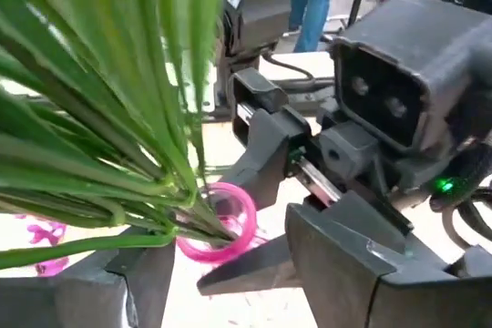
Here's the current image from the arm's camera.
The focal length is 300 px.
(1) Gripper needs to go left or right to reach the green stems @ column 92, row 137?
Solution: The green stems @ column 92, row 137? left.
